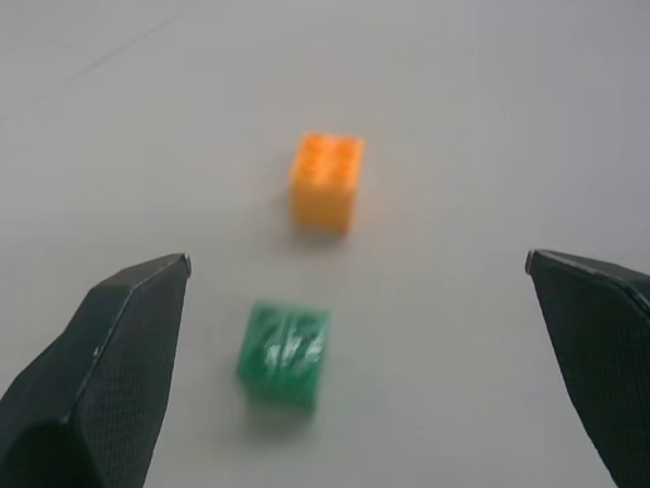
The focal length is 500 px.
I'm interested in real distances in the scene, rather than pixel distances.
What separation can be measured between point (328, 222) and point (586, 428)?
0.561 feet

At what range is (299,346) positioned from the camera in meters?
0.185

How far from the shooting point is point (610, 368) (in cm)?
7.6

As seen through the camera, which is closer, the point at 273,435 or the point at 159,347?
the point at 159,347

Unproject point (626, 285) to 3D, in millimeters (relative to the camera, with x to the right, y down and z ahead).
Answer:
(44, 6, 73)

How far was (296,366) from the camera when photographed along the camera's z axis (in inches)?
7.12

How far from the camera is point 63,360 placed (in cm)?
6.0

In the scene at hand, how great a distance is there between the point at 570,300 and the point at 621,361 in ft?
0.050

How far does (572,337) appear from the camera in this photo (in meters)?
0.086

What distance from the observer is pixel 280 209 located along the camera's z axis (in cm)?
25.1

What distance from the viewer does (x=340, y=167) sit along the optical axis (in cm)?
23.1

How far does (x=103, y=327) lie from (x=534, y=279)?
7.9 centimetres

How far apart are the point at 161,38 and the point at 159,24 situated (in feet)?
0.056

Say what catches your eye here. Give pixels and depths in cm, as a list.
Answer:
- yellow-orange cube (328, 179): 22.8 cm

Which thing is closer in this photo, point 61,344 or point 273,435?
point 61,344

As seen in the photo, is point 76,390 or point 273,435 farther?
point 273,435

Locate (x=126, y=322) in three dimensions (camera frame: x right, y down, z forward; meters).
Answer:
(-0.027, 0.011, 0.068)

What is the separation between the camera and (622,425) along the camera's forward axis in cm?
7.3
